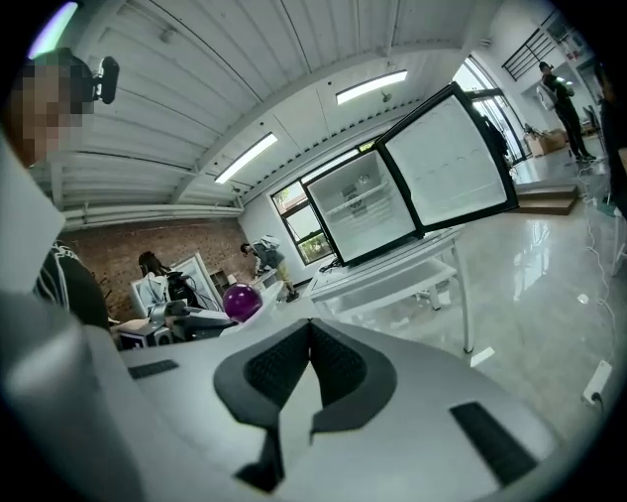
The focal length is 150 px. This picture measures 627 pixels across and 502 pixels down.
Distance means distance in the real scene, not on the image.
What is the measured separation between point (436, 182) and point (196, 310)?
0.79m

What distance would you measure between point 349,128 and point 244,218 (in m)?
3.55

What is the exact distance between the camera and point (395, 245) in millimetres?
691

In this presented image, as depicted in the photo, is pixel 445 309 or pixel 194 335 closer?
pixel 194 335

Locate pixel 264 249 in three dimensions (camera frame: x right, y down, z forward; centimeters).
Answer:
(-101.2, -3.0, 303.9)

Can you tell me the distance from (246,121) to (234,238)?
2777 millimetres

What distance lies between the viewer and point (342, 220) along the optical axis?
0.89 meters

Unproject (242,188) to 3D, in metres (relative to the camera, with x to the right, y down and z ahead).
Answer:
(-1.792, -1.577, 3.391)

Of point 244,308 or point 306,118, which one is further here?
point 306,118

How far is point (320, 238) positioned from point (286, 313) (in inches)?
75.77

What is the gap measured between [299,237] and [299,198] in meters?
0.99

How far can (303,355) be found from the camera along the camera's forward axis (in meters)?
0.10

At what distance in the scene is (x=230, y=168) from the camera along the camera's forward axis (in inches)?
75.12

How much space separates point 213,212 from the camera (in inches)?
115.45

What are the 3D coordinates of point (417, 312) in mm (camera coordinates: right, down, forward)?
(926, 547, 1130)

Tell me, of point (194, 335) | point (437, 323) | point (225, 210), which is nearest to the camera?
point (194, 335)

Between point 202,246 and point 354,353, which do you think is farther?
point 202,246

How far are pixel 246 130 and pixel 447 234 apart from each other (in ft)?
7.71

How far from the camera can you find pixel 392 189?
2.124ft

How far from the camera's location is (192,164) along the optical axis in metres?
1.76

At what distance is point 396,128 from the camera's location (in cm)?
44.4

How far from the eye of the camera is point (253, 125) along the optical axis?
1544 mm

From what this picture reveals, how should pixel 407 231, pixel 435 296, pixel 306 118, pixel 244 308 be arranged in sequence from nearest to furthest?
1. pixel 244 308
2. pixel 407 231
3. pixel 435 296
4. pixel 306 118
